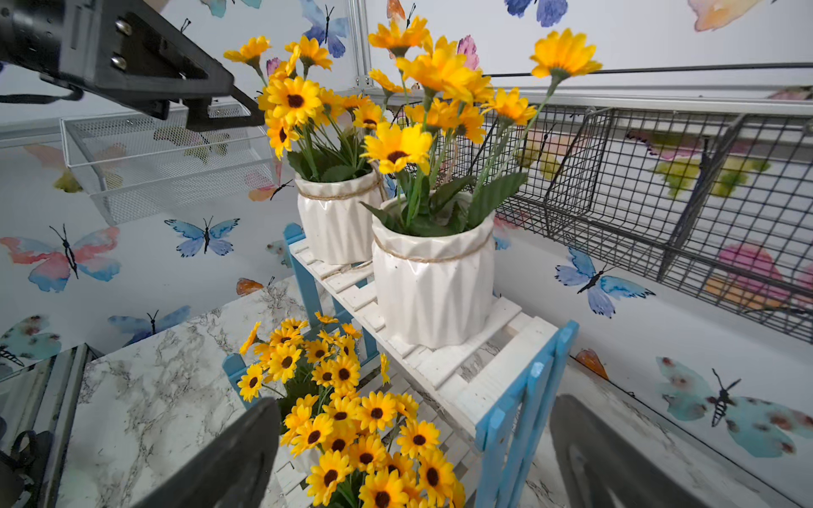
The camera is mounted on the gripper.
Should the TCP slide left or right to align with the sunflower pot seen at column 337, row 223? left
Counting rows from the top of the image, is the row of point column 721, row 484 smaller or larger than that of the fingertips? larger
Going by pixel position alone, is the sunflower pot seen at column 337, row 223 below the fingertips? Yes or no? no
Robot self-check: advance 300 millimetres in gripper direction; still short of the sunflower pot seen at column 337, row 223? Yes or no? no
